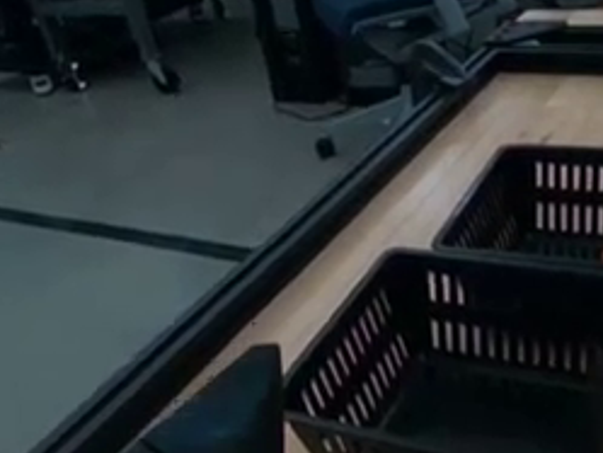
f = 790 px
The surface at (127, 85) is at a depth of 3.76 m.
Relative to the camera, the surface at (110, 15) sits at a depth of 3.94 m.
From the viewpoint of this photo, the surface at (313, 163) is 2.59 m away.
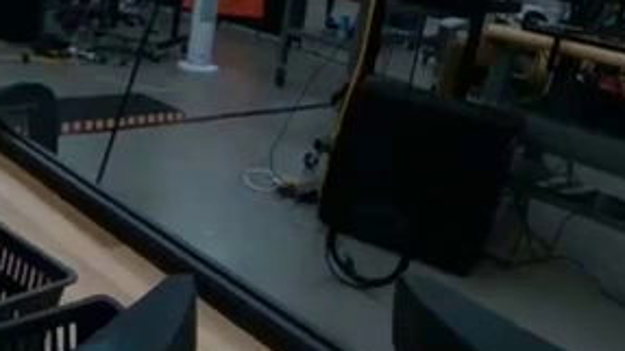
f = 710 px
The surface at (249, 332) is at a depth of 0.44 m.
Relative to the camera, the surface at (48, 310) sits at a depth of 0.33 m.
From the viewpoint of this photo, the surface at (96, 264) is 0.48 m away.
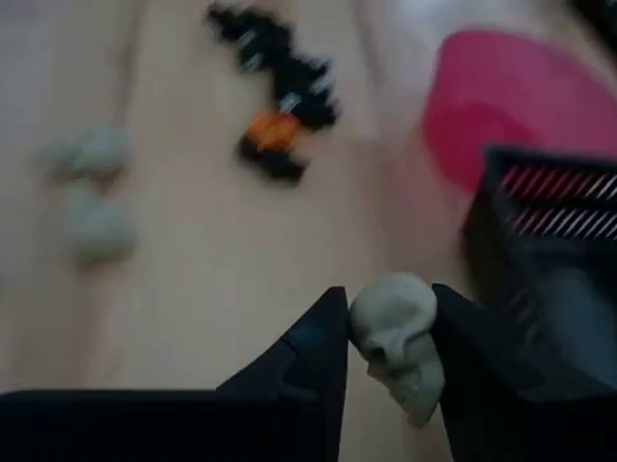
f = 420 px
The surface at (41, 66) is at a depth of 0.22 m.
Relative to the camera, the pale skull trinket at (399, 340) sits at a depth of 0.10 m.
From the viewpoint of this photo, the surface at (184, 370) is 0.15 m away.
